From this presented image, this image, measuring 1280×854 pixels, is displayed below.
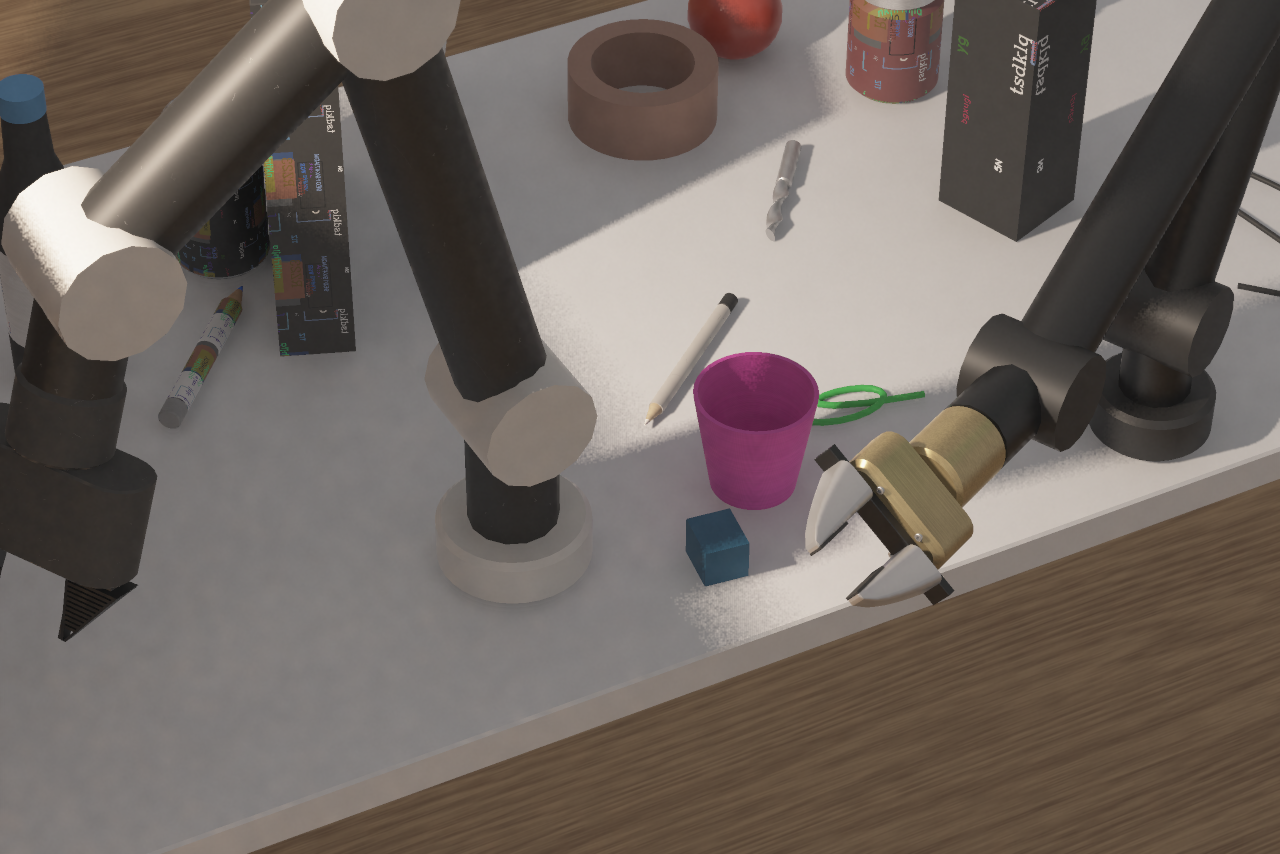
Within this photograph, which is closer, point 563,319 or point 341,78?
point 341,78

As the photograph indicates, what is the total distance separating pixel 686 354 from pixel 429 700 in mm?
350

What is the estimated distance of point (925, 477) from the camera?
1889 millimetres

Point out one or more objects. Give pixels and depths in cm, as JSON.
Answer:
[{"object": "block", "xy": [717, 547], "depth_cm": 208.2}]

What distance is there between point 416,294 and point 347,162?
161 mm

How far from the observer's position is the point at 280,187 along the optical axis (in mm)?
2166

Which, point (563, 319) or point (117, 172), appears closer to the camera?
point (117, 172)

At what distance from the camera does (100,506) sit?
6.092 ft

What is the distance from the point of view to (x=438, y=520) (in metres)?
2.091

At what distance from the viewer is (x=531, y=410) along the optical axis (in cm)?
198.6

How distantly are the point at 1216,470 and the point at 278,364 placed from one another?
628mm

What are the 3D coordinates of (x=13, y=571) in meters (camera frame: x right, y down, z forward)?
(-0.394, 0.091, 2.103)

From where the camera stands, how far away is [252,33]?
177.7cm

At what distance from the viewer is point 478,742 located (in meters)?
2.001

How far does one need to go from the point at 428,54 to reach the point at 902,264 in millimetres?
636

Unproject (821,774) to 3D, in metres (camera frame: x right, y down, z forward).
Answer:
(0.151, 0.290, 2.791)

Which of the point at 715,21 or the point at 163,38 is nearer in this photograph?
the point at 715,21

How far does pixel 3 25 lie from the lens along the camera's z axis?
3.601 meters
